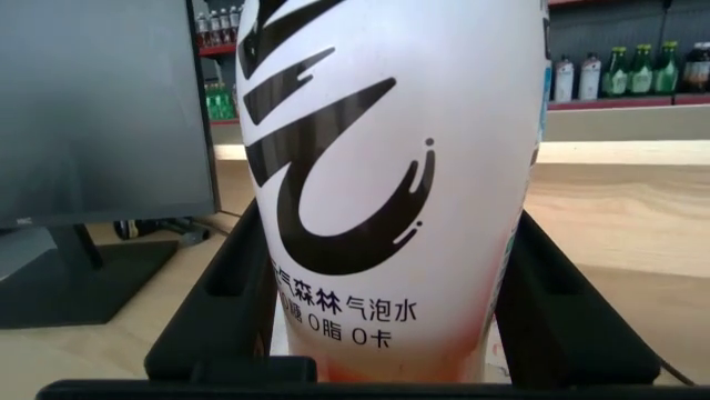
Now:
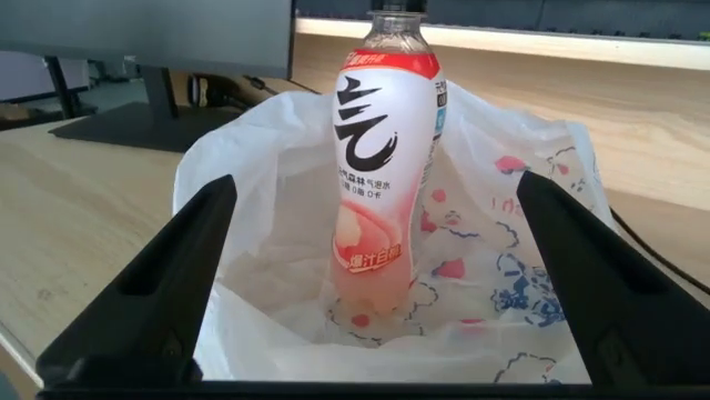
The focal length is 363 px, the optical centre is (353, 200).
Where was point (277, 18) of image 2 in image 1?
[193, 151]
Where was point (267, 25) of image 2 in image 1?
[183, 159]
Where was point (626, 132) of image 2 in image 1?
[599, 208]
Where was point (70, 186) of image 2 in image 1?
out of view
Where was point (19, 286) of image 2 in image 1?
out of view
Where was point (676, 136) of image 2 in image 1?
[652, 205]
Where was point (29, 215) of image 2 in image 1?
out of view
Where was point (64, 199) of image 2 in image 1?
out of view
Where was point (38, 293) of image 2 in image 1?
out of view
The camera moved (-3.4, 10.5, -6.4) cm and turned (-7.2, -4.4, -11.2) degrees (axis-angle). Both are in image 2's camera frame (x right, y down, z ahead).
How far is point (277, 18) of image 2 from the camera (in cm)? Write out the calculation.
Match in image 1: (193, 151)
Lens distortion: small
Without the rotation = (193, 151) rotated by (7.2, 4.4, 11.2) degrees = (238, 78)
Shift in y = 78 - 18 = 60 px
Pixels from centre = 78 - 200 = -122 px
Depth = (focal length * move down - pixels from centre * move ahead) / shift = (363 * 10.5 - (-122) * (-6.4)) / 60 = (3811.5 - 780.8) / 60 = 3030.7 / 60 = 50.5 cm
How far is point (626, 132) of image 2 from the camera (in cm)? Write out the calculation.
Match in image 1: (599, 208)
Lens distortion: small
Without the rotation = (599, 208) rotated by (7.2, 4.4, 11.2) degrees = (639, 215)
Shift in y = 215 - 132 = 83 px
Pixels from centre = 215 - 200 = 15 px
Depth = (focal length * move down - pixels from centre * move ahead) / shift = (363 * 10.5 - 15 * (-6.4)) / 83 = (3811.5 - (-96)) / 83 = 3907.5 / 83 = 47.1 cm
